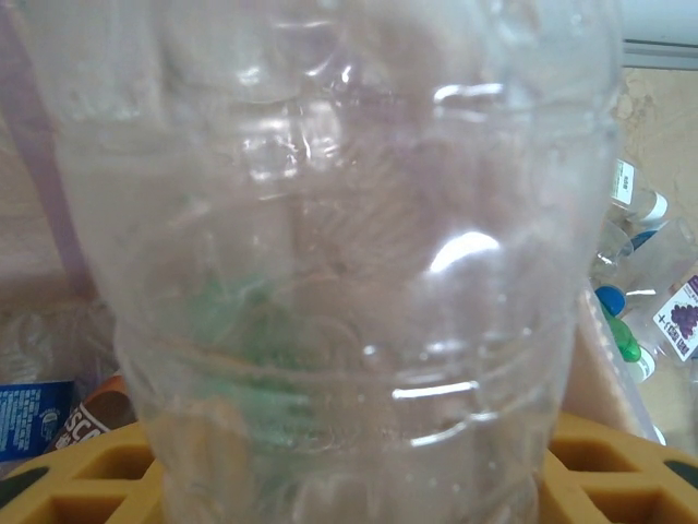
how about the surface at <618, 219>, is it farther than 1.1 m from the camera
No.
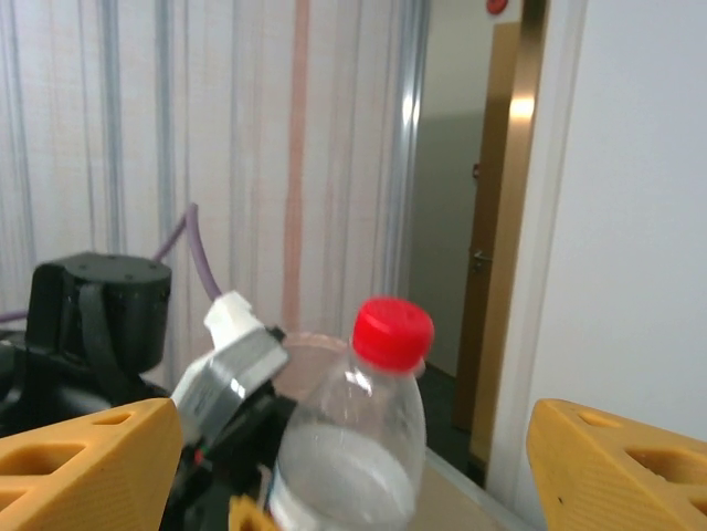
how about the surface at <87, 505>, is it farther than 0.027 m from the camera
Yes.
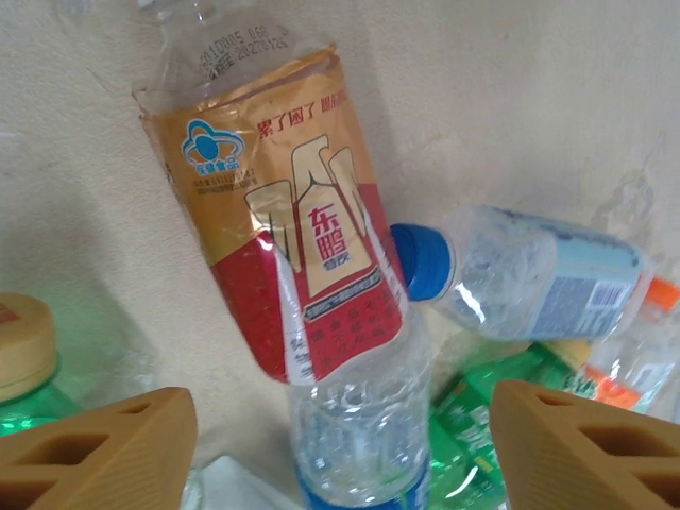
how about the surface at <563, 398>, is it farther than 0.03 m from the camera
Yes.
